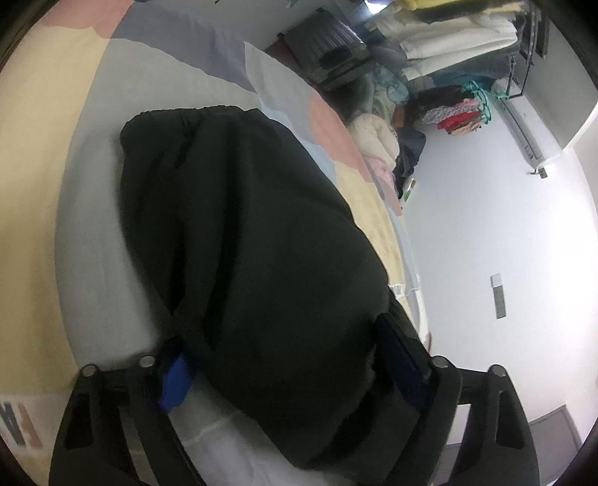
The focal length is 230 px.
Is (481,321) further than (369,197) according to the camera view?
Yes

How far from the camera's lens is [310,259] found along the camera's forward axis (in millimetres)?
99

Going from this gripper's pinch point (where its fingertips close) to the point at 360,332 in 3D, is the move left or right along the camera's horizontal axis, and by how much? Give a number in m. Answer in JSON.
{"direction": "right", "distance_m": 0.030}

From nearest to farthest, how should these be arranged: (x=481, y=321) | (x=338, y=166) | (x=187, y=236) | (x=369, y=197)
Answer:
(x=187, y=236)
(x=338, y=166)
(x=369, y=197)
(x=481, y=321)

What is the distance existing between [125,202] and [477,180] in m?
2.005

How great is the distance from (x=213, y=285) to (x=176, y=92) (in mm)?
133

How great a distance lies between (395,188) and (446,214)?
0.479 meters

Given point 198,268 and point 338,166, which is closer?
point 198,268

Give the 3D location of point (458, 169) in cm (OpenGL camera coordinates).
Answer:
(128.7, 64.5, -139.3)

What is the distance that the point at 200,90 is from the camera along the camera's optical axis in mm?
131

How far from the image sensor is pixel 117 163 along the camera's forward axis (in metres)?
0.077

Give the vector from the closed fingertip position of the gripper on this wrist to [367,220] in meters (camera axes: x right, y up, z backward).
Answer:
(0.119, 0.086, -0.232)

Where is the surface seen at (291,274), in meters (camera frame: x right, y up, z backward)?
(-0.001, -0.009, -0.092)

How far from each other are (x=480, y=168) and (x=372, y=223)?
1713 millimetres

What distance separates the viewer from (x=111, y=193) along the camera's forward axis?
0.240 ft

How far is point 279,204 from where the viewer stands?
9.8 cm

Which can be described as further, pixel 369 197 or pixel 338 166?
pixel 369 197

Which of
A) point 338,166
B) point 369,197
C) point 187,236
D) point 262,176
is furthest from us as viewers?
point 369,197

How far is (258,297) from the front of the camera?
0.083 meters

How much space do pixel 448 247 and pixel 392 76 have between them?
1.342 metres

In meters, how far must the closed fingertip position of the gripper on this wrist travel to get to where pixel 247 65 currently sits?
0.260

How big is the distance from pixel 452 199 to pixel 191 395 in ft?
6.298

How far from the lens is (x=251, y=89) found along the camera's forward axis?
0.626 feet

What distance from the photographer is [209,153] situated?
81mm

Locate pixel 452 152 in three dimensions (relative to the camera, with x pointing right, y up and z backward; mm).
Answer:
(1267, 790, -1404)

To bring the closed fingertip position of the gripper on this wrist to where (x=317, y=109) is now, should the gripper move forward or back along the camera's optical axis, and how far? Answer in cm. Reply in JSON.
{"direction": "forward", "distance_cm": 20.8}

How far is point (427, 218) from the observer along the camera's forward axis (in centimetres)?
157.4
